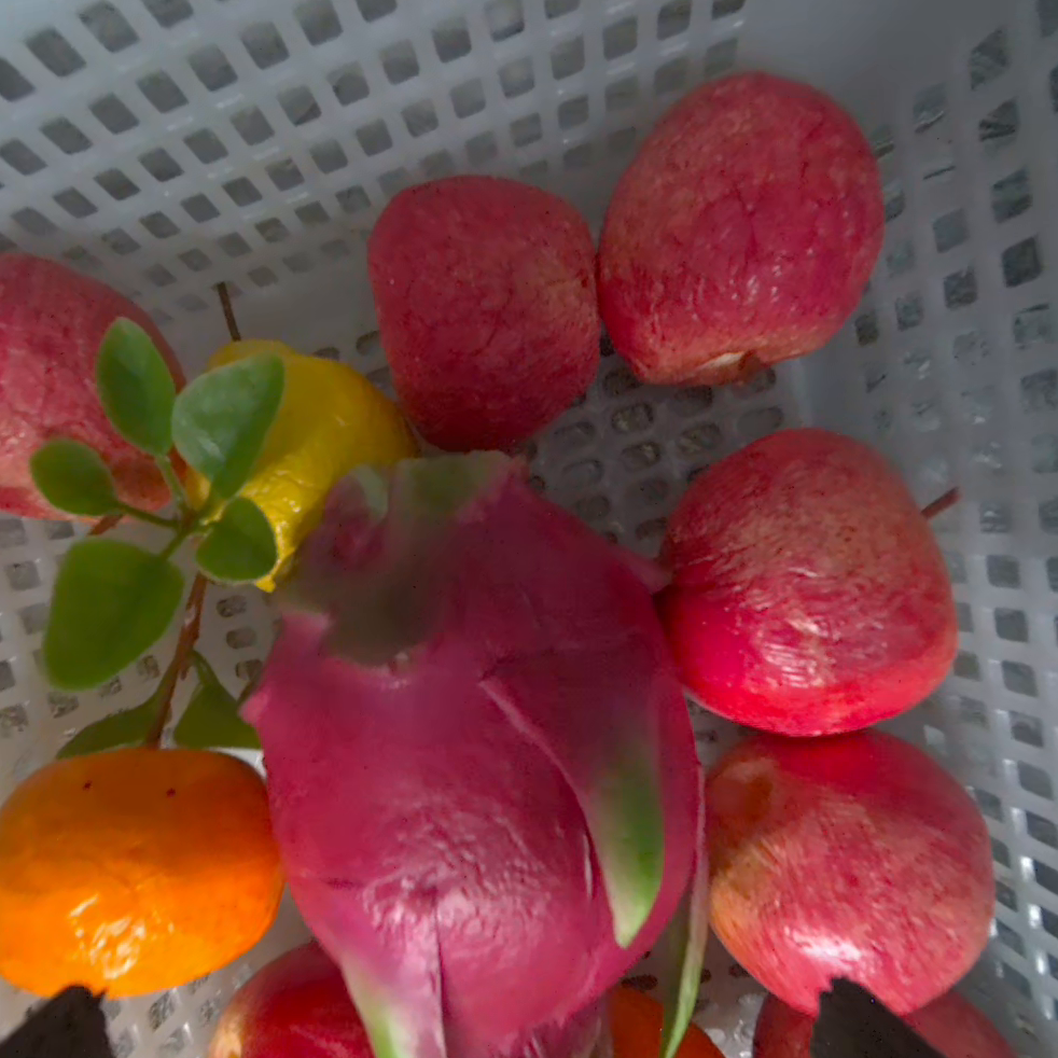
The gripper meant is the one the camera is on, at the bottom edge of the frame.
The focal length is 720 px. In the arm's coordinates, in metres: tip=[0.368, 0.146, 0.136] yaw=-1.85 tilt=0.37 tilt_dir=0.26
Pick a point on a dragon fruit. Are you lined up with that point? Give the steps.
Dragon fruit: at (473, 748)
Where the gripper would land: (483, 927)
Error right in the picture ≈ -0.002 m
Error up in the picture ≈ 0.028 m
Picture right, in the arm's axes = (cos(yaw), sin(yaw)) = (cos(-1.85), sin(-1.85)) = (-0.276, -0.961)
Picture up, in the arm's axes = (-sin(yaw), cos(yaw)) = (0.961, -0.276)
Move = error right * picture right + error up * picture up = -0.002 * (-0.276, -0.961) + 0.028 * (0.961, -0.276) = (0.027, -0.006) m
Target = tip + move = (0.368, 0.146) + (0.027, -0.006) = (0.395, 0.140) m
Length of the move = sqrt(0.027^2 + (-0.006)^2) = 0.028 m
Lined up (within 0.02 m)? 0.028 >= 0.02, so no
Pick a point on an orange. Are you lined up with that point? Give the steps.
Orange: at (123, 872)
Where the gripper would land: (483, 927)
Error right in the picture ≈ -0.072 m
Error up in the picture ≈ -0.003 m
Picture right, in the arm's axes = (cos(yaw), sin(yaw)) = (cos(-1.85), sin(-1.85)) = (-0.276, -0.961)
Picture up, in the arm's axes = (-sin(yaw), cos(yaw)) = (0.961, -0.276)
Move = error right * picture right + error up * picture up = -0.072 * (-0.276, -0.961) + (-0.003) * (0.961, -0.276) = (0.017, 0.070) m
Target = tip + move = (0.368, 0.146) + (0.017, 0.070) = (0.385, 0.216) m
Length of the move = sqrt(0.017^2 + 0.070^2) = 0.072 m
Lined up (within 0.02 m)? 0.072 >= 0.02, so no
